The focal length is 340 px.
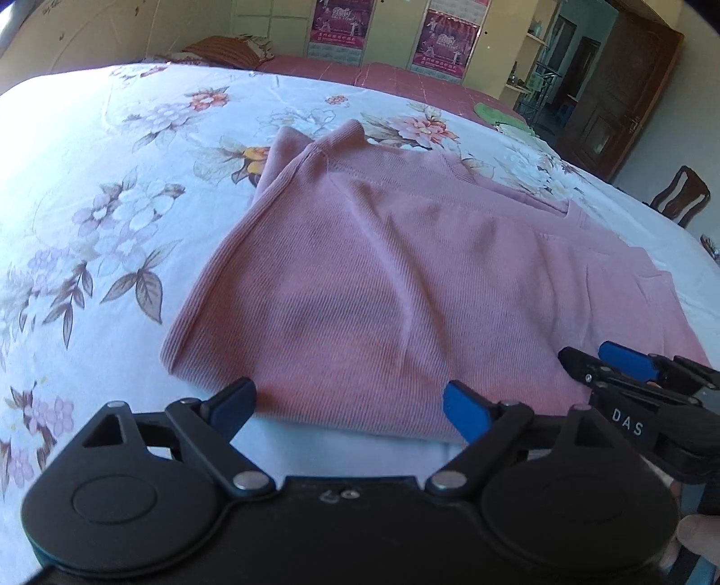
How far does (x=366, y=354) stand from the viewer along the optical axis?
176 mm

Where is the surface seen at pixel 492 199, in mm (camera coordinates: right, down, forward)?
(133, -100, 288)

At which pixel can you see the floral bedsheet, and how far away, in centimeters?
(104,189), 22.1 centimeters

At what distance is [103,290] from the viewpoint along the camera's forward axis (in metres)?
0.17

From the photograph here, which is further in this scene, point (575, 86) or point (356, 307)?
point (575, 86)

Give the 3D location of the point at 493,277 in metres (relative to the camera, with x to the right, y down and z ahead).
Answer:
(0.096, -0.018, 0.214)

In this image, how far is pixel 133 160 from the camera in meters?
0.25

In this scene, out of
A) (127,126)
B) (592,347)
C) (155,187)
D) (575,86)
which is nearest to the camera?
(592,347)

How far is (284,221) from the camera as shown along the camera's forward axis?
0.714 ft

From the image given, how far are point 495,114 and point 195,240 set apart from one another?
1.57 metres

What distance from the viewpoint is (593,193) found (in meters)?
0.42

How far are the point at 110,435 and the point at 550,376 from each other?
9.02 inches

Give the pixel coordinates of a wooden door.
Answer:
(621, 104)

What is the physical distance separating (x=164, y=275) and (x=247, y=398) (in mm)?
114

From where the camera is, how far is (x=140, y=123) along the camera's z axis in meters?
0.29

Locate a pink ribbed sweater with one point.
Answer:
[405,279]

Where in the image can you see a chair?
(680,198)

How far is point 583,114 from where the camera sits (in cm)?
235.3

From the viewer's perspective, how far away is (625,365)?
178 mm

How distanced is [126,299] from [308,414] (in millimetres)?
131

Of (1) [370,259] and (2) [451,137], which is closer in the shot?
(1) [370,259]
